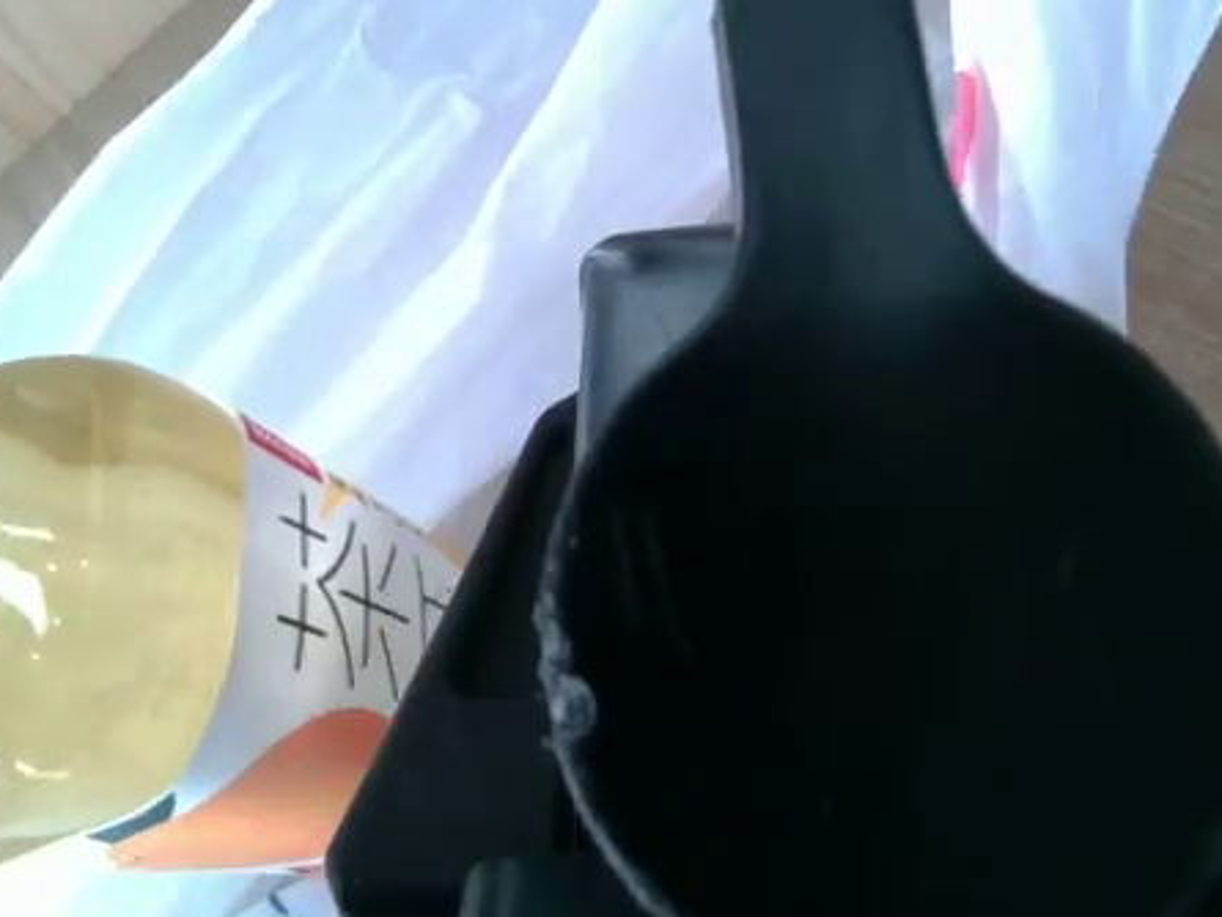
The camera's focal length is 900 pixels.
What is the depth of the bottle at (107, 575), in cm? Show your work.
Physical size ≈ 5.9 cm
Opposite edges: (82, 832), (129, 365)
Size in the image = sqrt((129 - 82)^2 + (832 - 365)^2) = 469 px
Distance from the camera = focal length * physical size / size in the image = 900 * 5.9 / 469 = 11.3 cm
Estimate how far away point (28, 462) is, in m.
0.11
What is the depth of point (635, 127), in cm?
23.4
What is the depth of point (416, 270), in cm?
23.0
